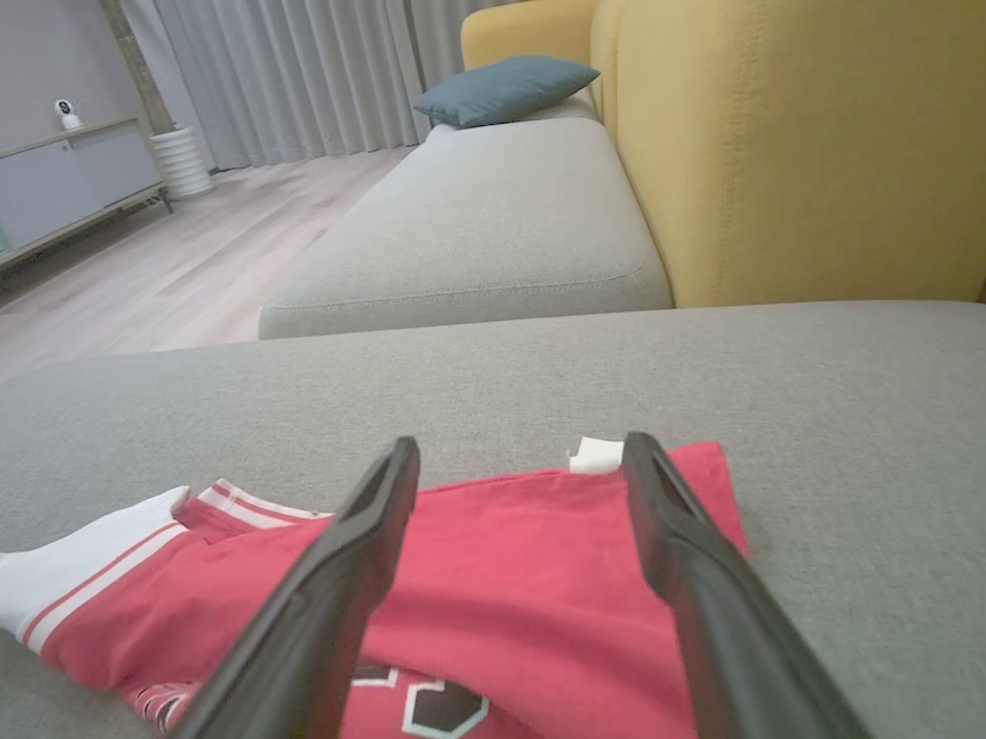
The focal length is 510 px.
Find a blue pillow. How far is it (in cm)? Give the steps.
Pixel: (496, 93)
Edges: (427, 115), (585, 65)
Span in the image = sqrt((585 - 427)**2 + (115 - 65)**2) = 166 px
True span ~ 52.3 cm
Distance = focal length * true span / span in the image = 510 * 52.3 / 166 = 160.7 cm
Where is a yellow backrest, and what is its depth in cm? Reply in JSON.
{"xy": [829, 124], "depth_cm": 43.5}
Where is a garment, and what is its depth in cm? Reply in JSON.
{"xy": [519, 617], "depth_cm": 18.2}
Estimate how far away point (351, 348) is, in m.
0.462
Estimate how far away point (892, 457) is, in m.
0.273
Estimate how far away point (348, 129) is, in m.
3.483
